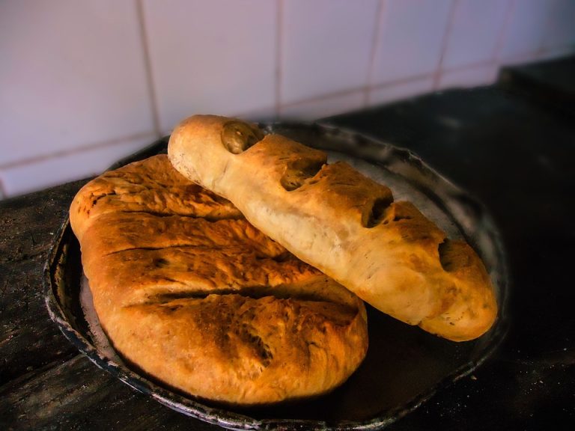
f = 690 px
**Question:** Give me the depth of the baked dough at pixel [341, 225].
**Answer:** Maybe 0.526m.

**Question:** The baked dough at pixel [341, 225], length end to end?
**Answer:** Approximately 0.288m.

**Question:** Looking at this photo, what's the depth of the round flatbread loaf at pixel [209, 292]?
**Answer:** Roughly 0.523m.

